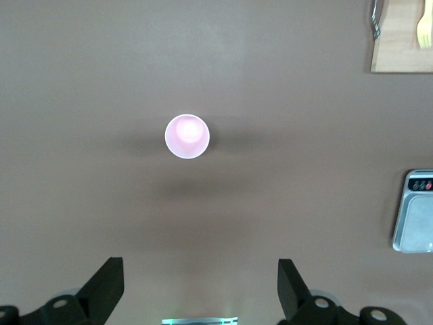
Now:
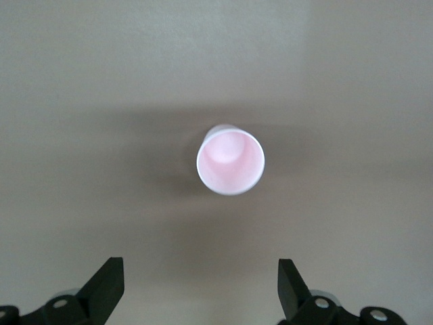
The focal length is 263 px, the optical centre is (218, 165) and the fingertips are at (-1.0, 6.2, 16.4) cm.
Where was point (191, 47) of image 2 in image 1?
[166, 62]
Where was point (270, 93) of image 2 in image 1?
[221, 93]
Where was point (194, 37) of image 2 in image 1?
[168, 56]
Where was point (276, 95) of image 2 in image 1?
[225, 95]
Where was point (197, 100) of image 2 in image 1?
[170, 98]
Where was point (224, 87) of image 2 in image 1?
[189, 89]
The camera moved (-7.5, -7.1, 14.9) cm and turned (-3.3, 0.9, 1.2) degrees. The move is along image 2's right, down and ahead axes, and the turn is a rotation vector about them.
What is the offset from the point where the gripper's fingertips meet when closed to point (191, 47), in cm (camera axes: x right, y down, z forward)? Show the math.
Match in image 1: (166, 62)
Lens distortion: small
Without the rotation = (166, 62) rotated by (3.3, -0.9, -1.2) degrees = (158, 45)
Shift in x = 158 − 191 = -33 px
Pixels from centre = 158 − 218 = -60 px
Depth = (focal length × move right − pixels from centre × move ahead) ÷ shift = (263 × (-7.5) − (-60) × 14.9) ÷ (-33) = (-1972.5 − (-894)) ÷ (-33) = -1078.5 ÷ (-33) = 32.7 cm
Right of the camera = (x − centre x) × depth ÷ focal length = (191 − 218) × 32.7 ÷ 263 = -3.4 cm
Down from the camera = (y − centre y) × depth ÷ focal length = (47 − 165) × 32.7 ÷ 263 = -14.7 cm
From the fingertips = (right, down, depth) − fingertips = (-3.4, -14.7, 32.7) − (-1.0, 6.2, 16.4) = (-2.4, -20.9, 16.3) cm
Between the fingers? no
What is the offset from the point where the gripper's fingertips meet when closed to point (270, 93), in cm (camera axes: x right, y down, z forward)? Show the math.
Match in image 1: (221, 93)
Lens distortion: small
Without the rotation = (221, 93) rotated by (3.3, -0.9, -1.2) degrees = (215, 76)
Shift in x = 215 − 270 = -55 px
Pixels from centre = 215 − 218 = -3 px
Depth = (focal length × move right − pixels from centre × move ahead) ÷ shift = (263 × (-7.5) − (-3) × 14.9) ÷ (-55) = (-1972.5 − (-44.7)) ÷ (-55) = -1927.8 ÷ (-55) = 35.1 cm
Right of the camera = (x − centre x) × depth ÷ focal length = (270 − 218) × 35.1 ÷ 263 = 6.9 cm
Down from the camera = (y − centre y) × depth ÷ focal length = (93 − 165) × 35.1 ÷ 263 = -9.6 cm
From the fingertips = (right, down, depth) − fingertips = (6.9, -9.6, 35.1) − (-1.0, 6.2, 16.4) = (7.9, -15.8, 18.7) cm
Between the fingers? no
